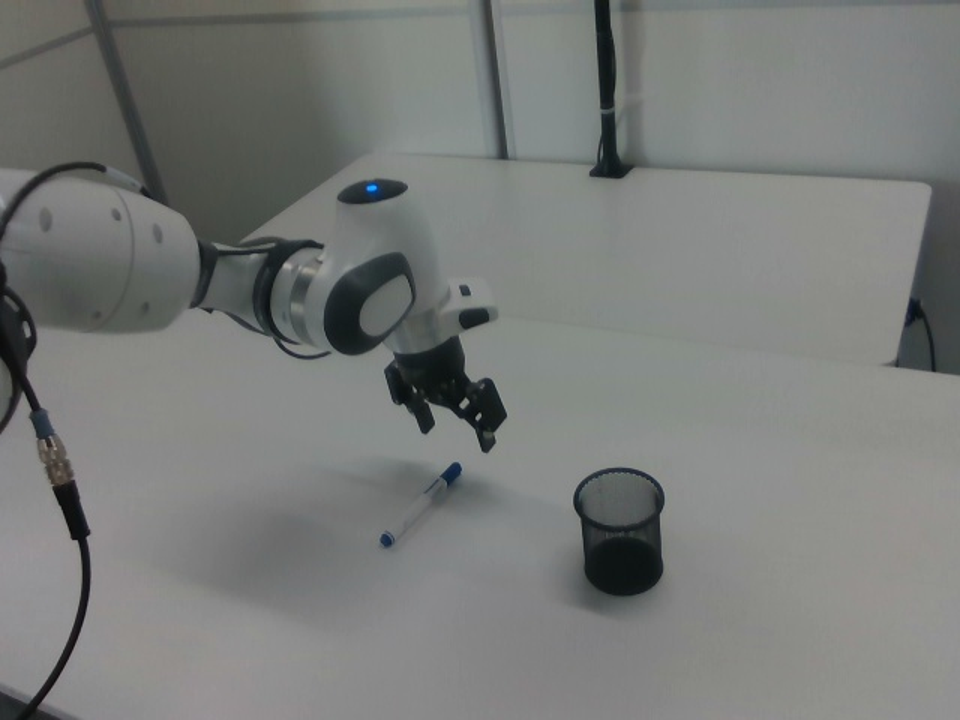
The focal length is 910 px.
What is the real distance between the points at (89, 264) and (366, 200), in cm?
30.0
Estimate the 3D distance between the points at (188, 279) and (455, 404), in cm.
40.6
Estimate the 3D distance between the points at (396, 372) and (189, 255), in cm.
41.3
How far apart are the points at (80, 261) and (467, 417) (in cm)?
50.2
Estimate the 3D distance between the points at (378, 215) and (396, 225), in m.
0.022
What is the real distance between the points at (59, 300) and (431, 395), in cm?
49.3
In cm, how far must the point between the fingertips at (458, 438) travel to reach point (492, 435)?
6.1
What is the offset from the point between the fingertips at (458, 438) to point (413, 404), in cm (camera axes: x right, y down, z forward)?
-5.2, -4.3, -2.6
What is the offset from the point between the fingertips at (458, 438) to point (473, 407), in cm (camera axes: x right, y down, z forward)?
1.8, -4.1, -6.1
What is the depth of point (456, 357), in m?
0.993
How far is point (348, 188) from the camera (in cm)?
88.1
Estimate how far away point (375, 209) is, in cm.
85.3
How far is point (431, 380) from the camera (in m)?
0.987
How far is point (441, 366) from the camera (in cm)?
98.1
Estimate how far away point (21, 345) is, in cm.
55.9
